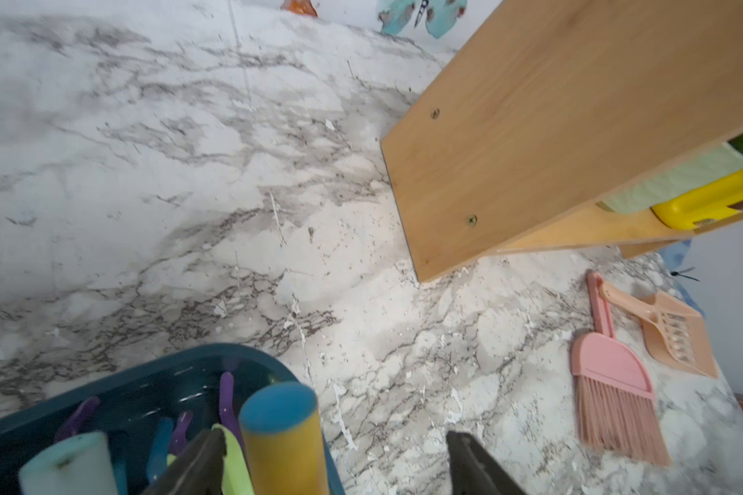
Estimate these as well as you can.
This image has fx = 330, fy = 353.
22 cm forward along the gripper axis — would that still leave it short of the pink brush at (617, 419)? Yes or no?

no

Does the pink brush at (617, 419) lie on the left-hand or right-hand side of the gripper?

right

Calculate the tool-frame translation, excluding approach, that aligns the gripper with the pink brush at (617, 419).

right by 28.9 cm and down by 19.5 cm

